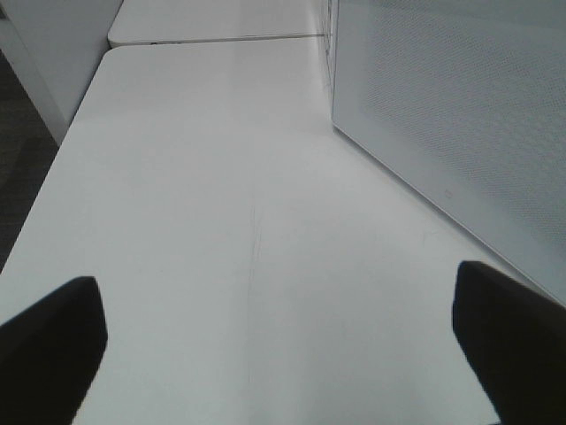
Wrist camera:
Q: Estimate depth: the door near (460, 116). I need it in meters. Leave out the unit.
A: 0.376
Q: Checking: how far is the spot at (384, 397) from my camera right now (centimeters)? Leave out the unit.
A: 34.8
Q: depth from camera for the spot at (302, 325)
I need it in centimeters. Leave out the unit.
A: 39.0
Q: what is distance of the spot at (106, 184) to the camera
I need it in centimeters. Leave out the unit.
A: 52.1
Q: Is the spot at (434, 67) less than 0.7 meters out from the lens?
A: Yep.
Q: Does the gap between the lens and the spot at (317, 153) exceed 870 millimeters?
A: Nope.
